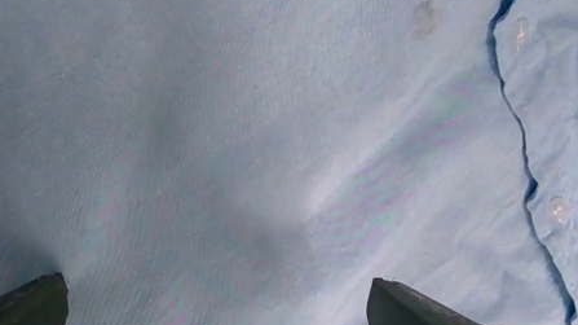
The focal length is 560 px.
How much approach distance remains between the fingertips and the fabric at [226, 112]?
I'd say 49 millimetres.
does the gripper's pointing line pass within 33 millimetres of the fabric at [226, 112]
yes
